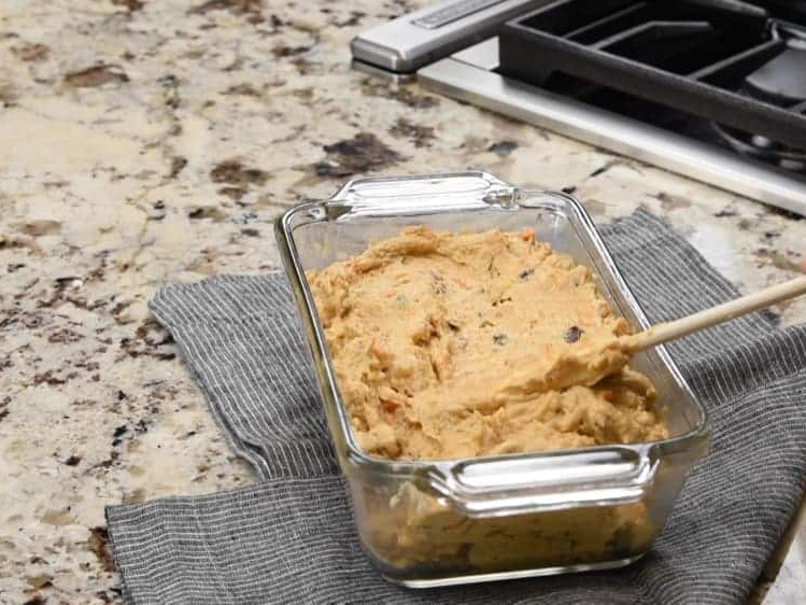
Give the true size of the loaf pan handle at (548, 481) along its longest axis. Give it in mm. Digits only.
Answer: 98
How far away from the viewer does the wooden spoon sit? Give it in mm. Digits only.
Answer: 1009
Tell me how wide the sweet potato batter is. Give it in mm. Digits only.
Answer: 114
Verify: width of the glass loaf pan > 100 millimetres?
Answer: yes
